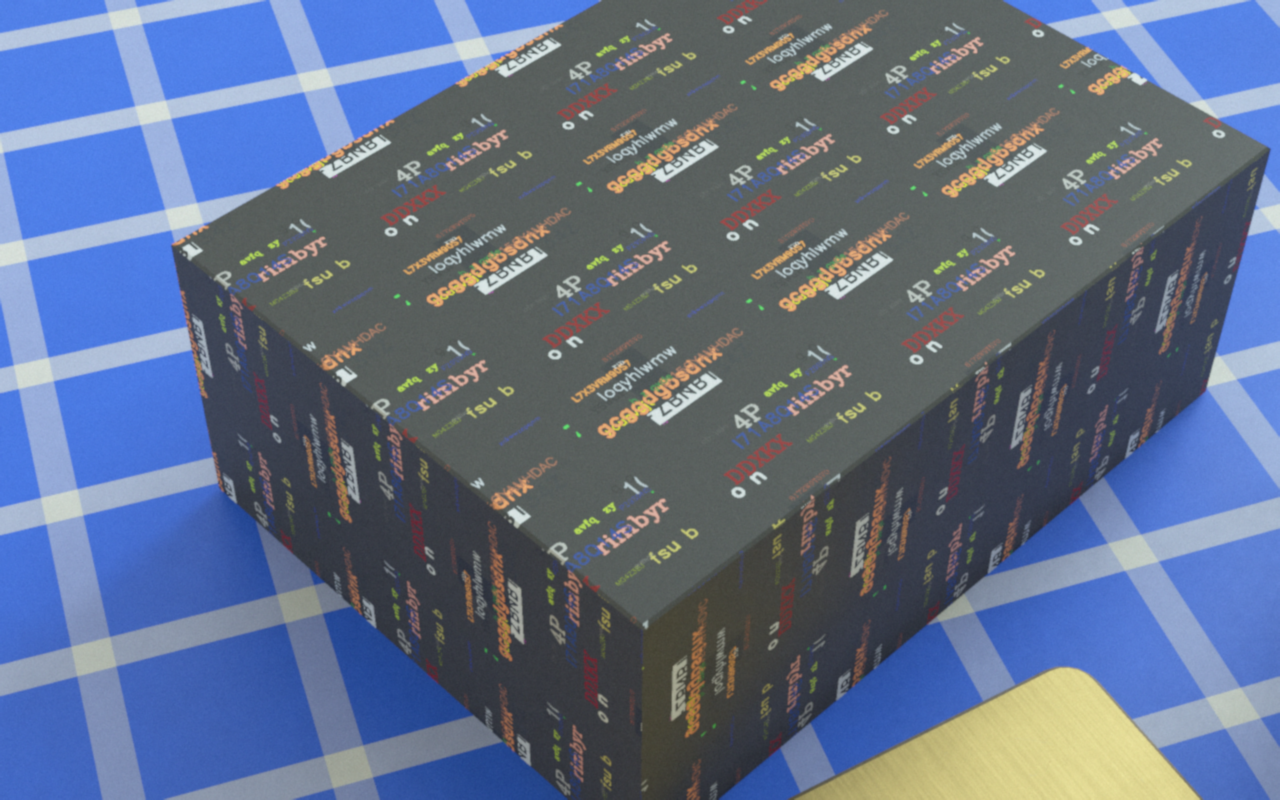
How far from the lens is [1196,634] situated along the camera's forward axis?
58.2cm

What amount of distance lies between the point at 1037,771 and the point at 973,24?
20.7cm

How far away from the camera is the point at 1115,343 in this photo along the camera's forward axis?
572 mm

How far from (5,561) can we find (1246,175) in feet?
1.127

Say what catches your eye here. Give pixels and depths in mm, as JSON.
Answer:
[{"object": "box", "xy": [711, 355], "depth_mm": 522}]

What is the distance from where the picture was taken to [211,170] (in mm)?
710

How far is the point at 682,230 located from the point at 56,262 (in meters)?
0.227

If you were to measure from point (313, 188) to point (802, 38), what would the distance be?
0.142 m

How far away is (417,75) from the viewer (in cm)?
74.4

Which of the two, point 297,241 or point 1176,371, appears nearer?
point 297,241

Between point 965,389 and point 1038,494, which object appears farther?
point 1038,494

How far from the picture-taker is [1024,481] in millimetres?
578

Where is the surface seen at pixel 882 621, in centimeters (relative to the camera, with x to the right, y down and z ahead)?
(6.1, 5.6, 55.9)

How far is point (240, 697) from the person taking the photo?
566 millimetres

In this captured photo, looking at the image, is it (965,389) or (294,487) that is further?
(294,487)

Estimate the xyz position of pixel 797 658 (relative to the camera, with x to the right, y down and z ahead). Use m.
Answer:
(0.038, 0.062, 0.533)

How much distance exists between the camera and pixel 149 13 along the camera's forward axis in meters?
0.768

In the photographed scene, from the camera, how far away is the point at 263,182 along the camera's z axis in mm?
706
